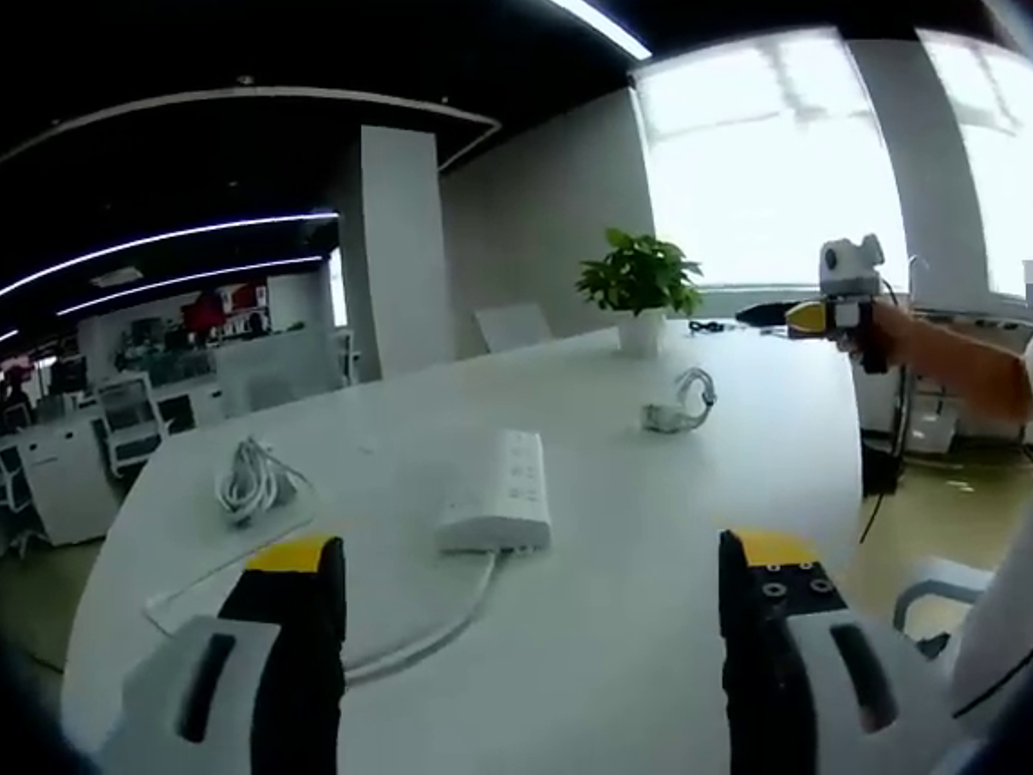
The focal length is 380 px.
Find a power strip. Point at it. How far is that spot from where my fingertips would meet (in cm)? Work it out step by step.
Where the fingertips would meet: at (518, 511), depth ≈ 12.4 cm
Power strip: at (499, 490), depth ≈ 32.6 cm
Ahead = object depth − fingertip depth = 32.6 − 12.4 = 20.2 cm
Right of the fingertips ≈ -2.1 cm
Down from the fingertips ≈ 6.1 cm
Total distance = √(ahead² + right² + down²) = √(20.2² + (-2.1)² + 6.1²) = 21.2 cm
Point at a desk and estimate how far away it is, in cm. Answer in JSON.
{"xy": [651, 522], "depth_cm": 29.7}
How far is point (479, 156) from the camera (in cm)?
386.7
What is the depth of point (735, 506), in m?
0.29
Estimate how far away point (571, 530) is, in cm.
30.4
